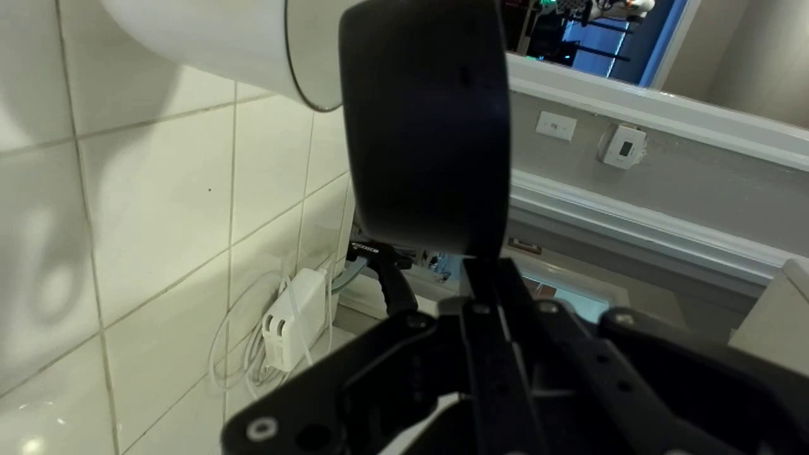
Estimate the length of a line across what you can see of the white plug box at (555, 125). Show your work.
Physical span ≈ 11.2 cm
Endpoints: (538, 121), (574, 130)
Apparent span = √((574 − 538)² + (130 − 121)²) = 37 px
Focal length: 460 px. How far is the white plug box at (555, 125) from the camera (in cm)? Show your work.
Depth = focal length × physical span ÷ apparent span = 460 × 11.2 ÷ 37 = 139.2 cm
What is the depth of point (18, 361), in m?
0.223
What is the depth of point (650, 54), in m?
3.698
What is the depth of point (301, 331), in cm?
49.1
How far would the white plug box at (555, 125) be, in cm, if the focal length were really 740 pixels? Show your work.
Depth = focal length × physical span ÷ apparent span = 740 × 11.2 ÷ 37 = 224.0 cm
